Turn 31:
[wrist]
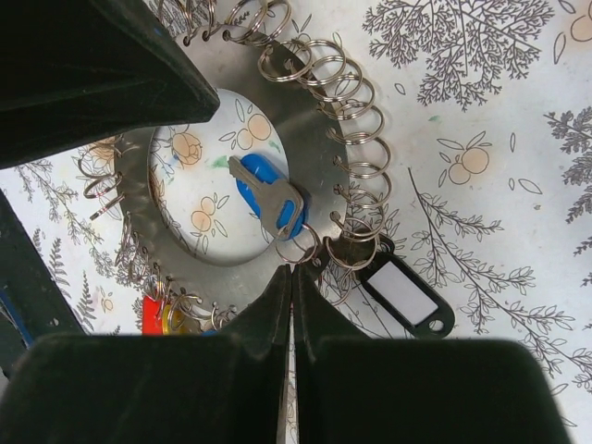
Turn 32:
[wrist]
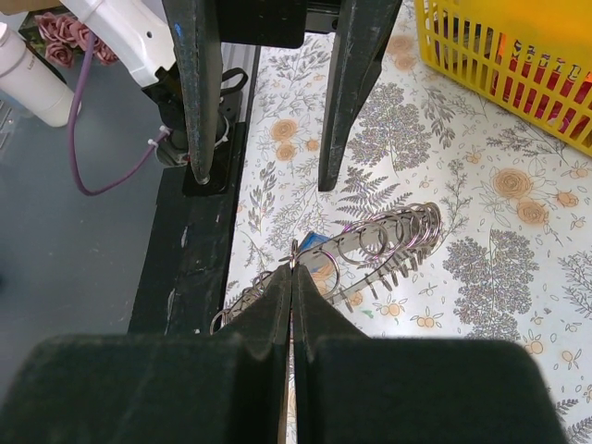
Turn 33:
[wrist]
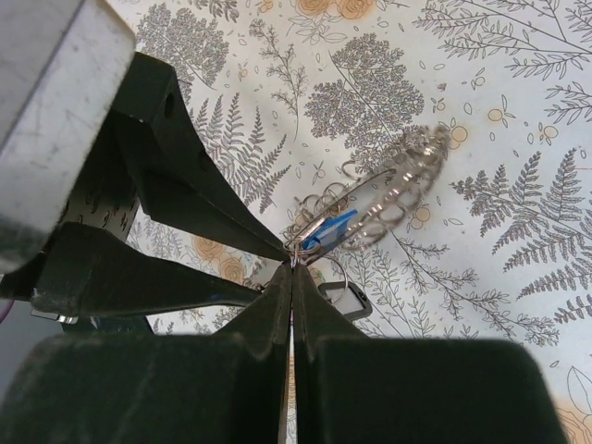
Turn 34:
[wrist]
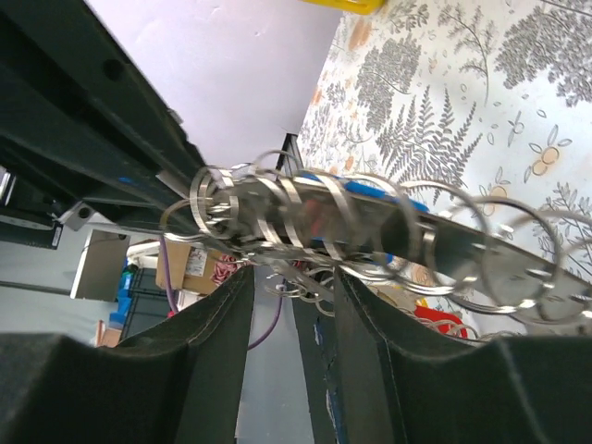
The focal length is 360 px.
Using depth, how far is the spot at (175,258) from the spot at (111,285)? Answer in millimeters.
238

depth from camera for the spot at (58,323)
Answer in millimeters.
2562

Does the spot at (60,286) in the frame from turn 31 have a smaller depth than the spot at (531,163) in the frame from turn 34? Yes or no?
No.

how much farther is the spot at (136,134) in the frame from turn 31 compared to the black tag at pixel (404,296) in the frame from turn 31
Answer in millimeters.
32

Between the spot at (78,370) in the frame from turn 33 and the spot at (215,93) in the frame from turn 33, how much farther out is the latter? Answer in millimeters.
324

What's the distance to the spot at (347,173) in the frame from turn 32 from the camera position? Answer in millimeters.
472

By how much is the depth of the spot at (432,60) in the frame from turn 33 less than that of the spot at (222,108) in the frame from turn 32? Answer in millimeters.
319

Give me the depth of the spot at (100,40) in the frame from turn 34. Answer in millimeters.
130

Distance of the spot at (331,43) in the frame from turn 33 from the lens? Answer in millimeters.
301

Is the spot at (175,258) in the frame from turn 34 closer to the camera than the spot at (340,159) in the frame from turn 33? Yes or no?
No.

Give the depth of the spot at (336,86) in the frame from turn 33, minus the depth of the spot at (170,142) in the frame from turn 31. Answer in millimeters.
103

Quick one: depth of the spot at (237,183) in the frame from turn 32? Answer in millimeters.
516

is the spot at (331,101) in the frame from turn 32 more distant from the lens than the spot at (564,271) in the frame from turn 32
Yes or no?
No.

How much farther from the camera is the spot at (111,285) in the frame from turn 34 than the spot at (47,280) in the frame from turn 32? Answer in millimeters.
598

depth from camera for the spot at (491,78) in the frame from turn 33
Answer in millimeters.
241

